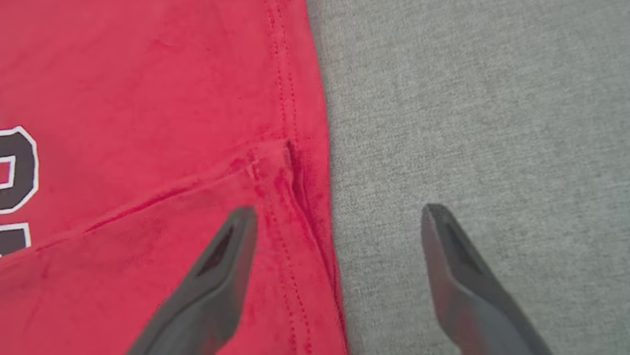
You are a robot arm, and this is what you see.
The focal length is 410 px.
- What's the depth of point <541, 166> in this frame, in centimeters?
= 12.3
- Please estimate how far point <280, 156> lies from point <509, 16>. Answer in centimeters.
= 9.2
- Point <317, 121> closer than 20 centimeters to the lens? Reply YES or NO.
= YES
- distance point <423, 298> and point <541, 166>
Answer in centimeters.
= 5.3
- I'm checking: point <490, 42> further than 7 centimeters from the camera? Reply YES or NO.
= YES
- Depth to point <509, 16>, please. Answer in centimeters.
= 13.6
